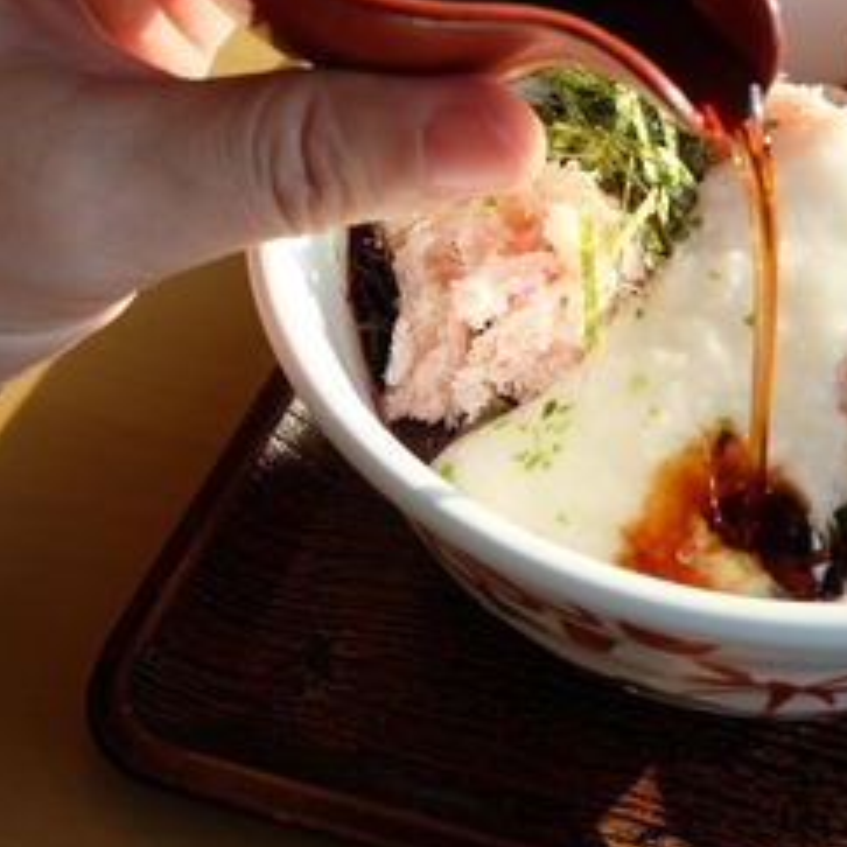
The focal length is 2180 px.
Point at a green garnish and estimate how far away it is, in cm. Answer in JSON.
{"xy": [624, 152], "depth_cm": 36.7}
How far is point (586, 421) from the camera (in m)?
0.33
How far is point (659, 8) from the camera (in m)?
0.31
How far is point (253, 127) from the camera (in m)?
0.29
